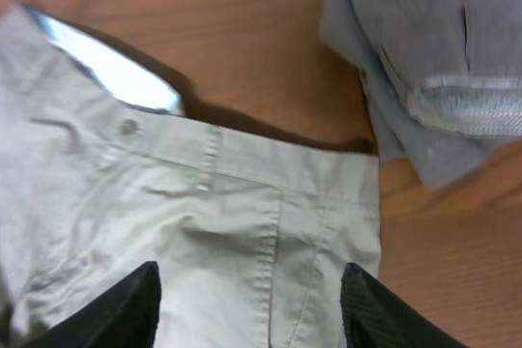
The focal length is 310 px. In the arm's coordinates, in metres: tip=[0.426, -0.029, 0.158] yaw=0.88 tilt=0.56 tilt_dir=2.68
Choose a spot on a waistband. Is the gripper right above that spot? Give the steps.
Waistband: at (235, 155)
Going straight down, the gripper lands at: (280, 238)
Gap right in the image: about -0.040 m
Gap up in the image: about 0.072 m
Image right, in the arm's axes = (cos(yaw), sin(yaw)) = (cos(0.88), sin(0.88)) = (0.637, 0.771)
Image up, in the arm's axes = (-sin(yaw), cos(yaw)) = (-0.771, 0.637)
Move = gap right * image right + gap up * image up = -0.040 * (0.637, 0.771) + 0.072 * (-0.771, 0.637) = (-0.081, 0.015) m
Target = tip + move = (0.426, -0.029) + (-0.081, 0.015) = (0.345, -0.014) m
Distance to move = sqrt((-0.081)^2 + 0.015^2) = 0.082 m
Lined up (within 0.02 m)? 0.082 >= 0.02, so no
